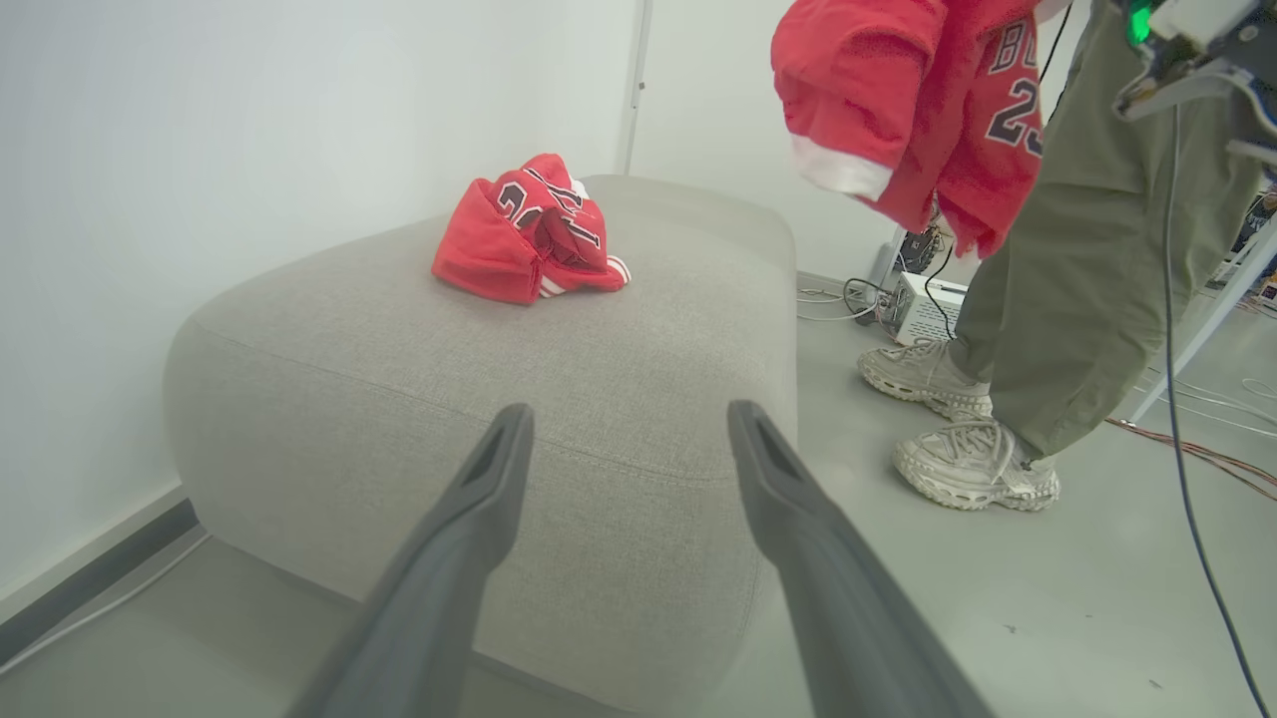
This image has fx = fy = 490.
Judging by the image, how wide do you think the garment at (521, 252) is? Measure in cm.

10.3 cm

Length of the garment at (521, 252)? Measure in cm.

15.4 cm

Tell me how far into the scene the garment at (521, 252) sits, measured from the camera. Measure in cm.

37.9 cm

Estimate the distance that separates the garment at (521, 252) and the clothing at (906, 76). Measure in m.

0.272 m

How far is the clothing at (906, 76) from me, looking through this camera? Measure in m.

0.225 m

